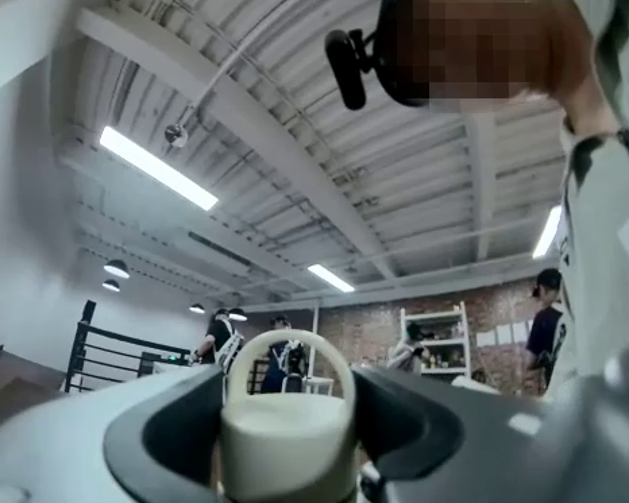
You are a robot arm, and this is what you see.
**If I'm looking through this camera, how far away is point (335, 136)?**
69.4 in

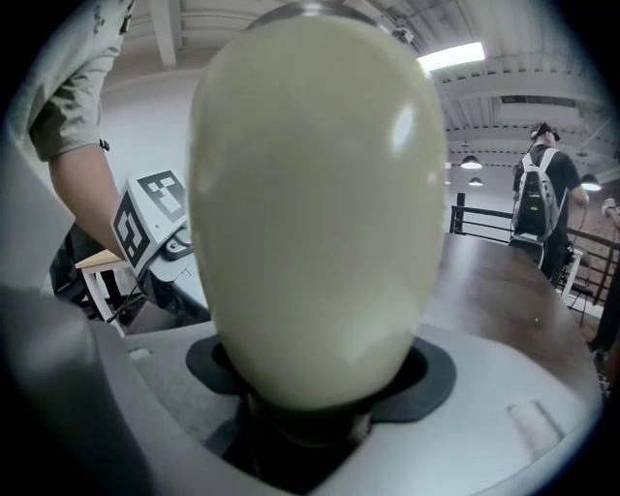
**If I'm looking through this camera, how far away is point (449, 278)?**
10.6 in

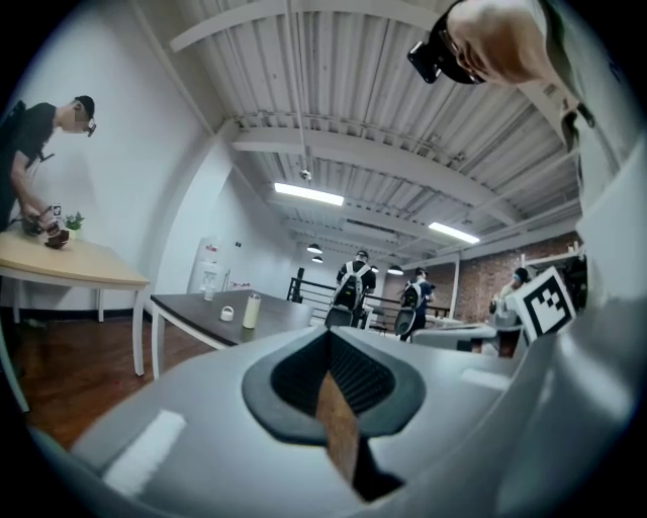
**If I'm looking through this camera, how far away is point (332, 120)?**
57.5 in

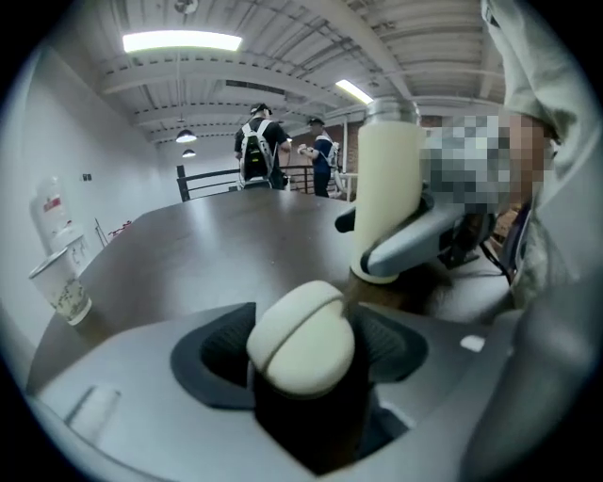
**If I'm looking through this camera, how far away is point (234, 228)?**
10.8 in

